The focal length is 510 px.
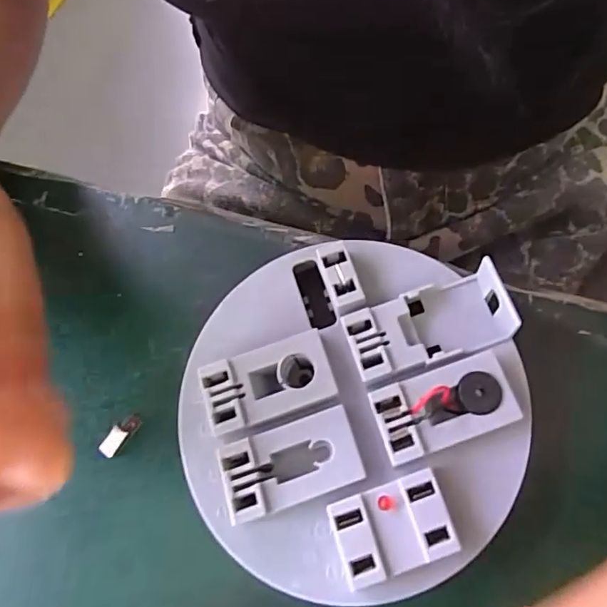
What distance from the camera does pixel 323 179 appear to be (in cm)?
32.9

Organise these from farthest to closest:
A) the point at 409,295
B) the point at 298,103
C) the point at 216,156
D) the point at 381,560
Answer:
1. the point at 216,156
2. the point at 298,103
3. the point at 409,295
4. the point at 381,560

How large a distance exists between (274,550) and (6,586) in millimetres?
87

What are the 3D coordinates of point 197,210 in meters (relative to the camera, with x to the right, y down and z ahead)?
(-0.040, -0.036, 0.201)

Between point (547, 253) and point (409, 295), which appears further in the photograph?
point (547, 253)

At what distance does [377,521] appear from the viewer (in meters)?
0.136

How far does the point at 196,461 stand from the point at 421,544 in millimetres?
68

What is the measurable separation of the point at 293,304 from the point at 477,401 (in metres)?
0.065

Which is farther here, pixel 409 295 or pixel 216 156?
pixel 216 156

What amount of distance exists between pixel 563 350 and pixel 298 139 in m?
0.213

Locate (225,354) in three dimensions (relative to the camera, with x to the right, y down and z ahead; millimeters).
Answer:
(-24, 16, 169)

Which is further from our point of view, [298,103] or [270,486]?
[298,103]

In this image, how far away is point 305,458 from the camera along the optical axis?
0.499ft

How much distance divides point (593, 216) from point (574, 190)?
2.1 cm

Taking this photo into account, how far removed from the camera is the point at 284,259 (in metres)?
0.173

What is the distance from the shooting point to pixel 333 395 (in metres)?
0.150

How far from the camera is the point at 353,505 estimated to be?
0.138 metres

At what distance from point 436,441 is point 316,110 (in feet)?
0.724

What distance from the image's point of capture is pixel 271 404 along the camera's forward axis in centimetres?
15.2

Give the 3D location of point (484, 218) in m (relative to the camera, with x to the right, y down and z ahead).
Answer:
(0.118, -0.056, 0.322)

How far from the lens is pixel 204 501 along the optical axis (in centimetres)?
15.5

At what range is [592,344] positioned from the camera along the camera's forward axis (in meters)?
0.161

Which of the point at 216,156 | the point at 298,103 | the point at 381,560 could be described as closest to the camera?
the point at 381,560
